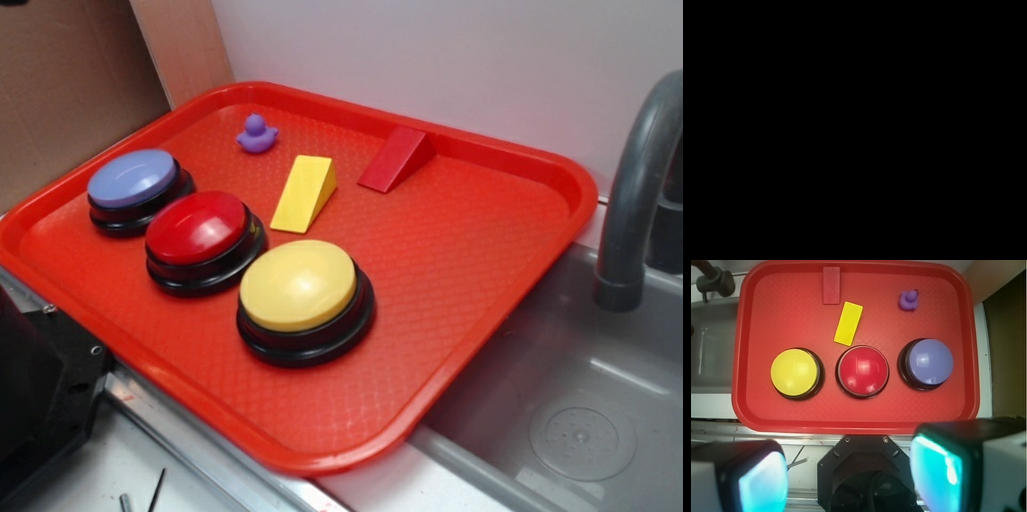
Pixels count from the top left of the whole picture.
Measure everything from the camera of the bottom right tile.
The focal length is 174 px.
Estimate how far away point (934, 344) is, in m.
0.264
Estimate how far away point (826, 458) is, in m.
0.266
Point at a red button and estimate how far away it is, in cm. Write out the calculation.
Position in the image: (863, 371)
Endpoints: (862, 345), (862, 398)
Size in pixels = 398 - 345 = 53 px
Physical size: about 8.2 cm
Distance from the camera = focal length * physical size / size in pixels = 174 * 8.2 / 53 = 26.9 cm
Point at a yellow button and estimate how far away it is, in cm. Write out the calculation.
Position in the image: (795, 373)
Endpoints: (770, 372), (817, 372)
Size in pixels = 817 - 770 = 47 px
Physical size: about 7.3 cm
Distance from the camera = focal length * physical size / size in pixels = 174 * 7.3 / 47 = 27.0 cm
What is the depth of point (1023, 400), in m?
0.245
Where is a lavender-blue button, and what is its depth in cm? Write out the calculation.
Position in the image: (927, 362)
Endpoints: (905, 363), (953, 363)
Size in pixels = 953 - 905 = 48 px
Physical size: about 7.5 cm
Distance from the camera = focal length * physical size / size in pixels = 174 * 7.5 / 48 = 27.2 cm
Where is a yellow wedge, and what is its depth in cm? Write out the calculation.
Position in the image: (849, 323)
Endpoints: (841, 343), (854, 303)
Size in pixels = sqrt((854 - 841)^2 + (343 - 303)^2) = 42 px
Physical size: about 6.7 cm
Distance from the camera = focal length * physical size / size in pixels = 174 * 6.7 / 42 = 27.8 cm
